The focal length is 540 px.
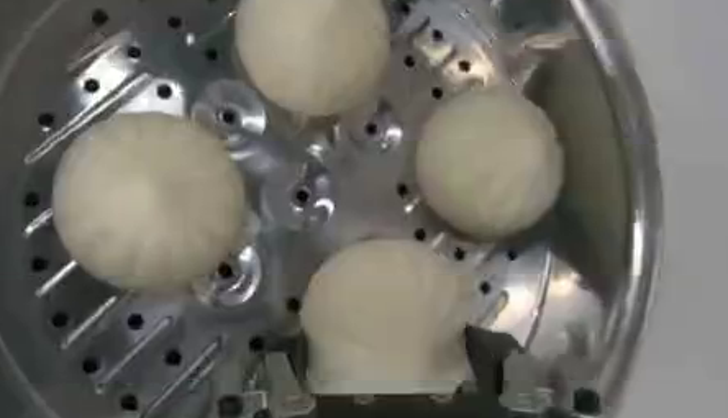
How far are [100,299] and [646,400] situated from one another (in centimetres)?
43.8

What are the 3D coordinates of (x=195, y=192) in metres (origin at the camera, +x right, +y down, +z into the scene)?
(-0.065, -0.006, 0.207)

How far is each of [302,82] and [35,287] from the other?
14.4 centimetres

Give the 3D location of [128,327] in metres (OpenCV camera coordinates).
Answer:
(-0.103, 0.052, 0.232)

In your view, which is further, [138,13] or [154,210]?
[138,13]

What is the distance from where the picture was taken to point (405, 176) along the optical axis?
278 millimetres

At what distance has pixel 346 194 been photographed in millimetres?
268

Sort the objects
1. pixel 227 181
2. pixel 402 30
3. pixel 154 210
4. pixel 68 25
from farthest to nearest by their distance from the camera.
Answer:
pixel 402 30
pixel 68 25
pixel 227 181
pixel 154 210

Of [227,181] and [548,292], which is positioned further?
[548,292]

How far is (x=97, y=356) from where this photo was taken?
0.226 metres

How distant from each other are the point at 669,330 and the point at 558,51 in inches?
13.27

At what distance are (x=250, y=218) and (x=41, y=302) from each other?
0.094 metres

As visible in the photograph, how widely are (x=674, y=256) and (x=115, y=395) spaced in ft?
1.545

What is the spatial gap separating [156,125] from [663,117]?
0.453 meters

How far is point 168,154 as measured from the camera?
0.674ft

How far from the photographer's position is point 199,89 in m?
0.259

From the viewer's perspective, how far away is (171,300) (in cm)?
23.9

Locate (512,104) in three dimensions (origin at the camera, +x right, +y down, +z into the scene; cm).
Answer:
(7.2, -5.1, 26.0)

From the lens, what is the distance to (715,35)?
0.509m

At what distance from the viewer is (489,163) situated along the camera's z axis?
250mm

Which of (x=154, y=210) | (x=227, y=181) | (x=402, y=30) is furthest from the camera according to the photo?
(x=402, y=30)

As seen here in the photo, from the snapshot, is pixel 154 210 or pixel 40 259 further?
pixel 40 259

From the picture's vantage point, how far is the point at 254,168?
258 mm
